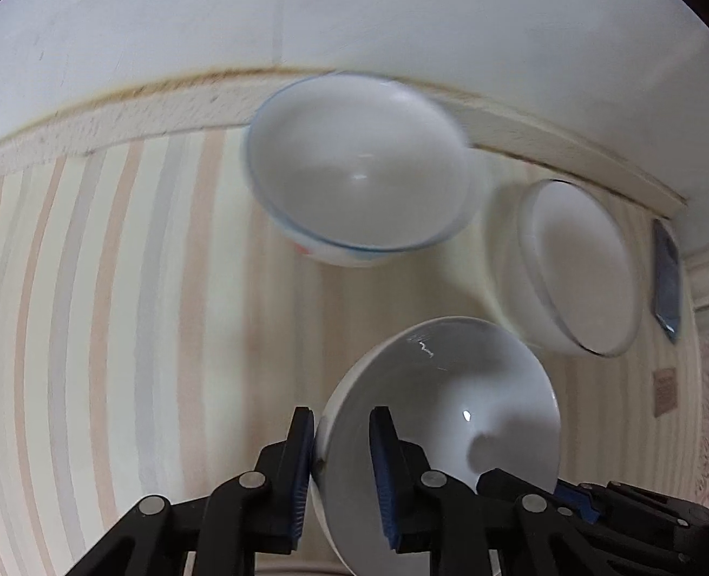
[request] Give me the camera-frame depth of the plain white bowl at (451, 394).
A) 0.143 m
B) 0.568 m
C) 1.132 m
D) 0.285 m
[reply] A)
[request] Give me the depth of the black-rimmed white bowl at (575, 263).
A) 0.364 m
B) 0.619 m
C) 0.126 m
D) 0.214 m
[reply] D)
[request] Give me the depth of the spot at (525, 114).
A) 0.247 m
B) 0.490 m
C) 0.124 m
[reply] A)
